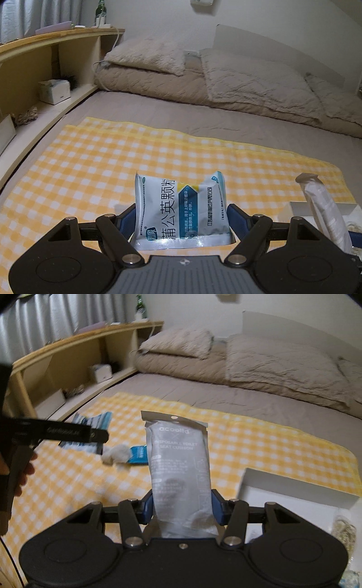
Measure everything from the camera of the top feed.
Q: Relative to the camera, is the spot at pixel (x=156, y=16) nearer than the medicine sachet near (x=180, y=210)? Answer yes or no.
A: No.
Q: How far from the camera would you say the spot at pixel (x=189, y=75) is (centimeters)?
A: Roughly 80cm.
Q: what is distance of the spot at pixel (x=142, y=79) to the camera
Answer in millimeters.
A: Roughly 745mm.
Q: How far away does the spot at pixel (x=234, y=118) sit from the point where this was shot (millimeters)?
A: Roughly 719mm.
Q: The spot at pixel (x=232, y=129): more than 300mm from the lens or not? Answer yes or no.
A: Yes.
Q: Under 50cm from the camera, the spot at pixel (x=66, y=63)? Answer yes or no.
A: No.
